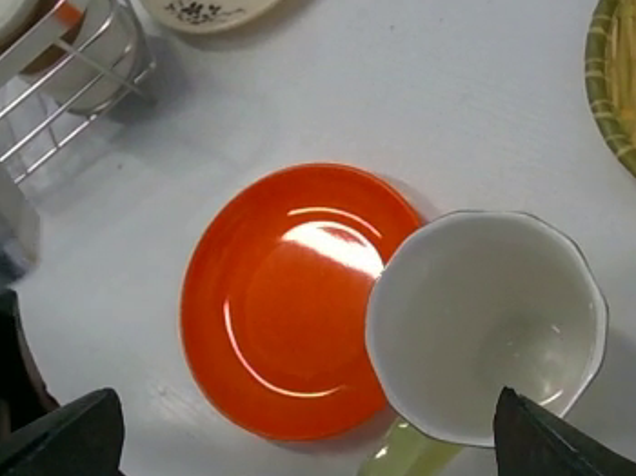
The gripper lines up with the orange plate located at (286,267) by moving to the left.
In the image, the sideways direction toward the small cup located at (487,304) for the gripper is right.
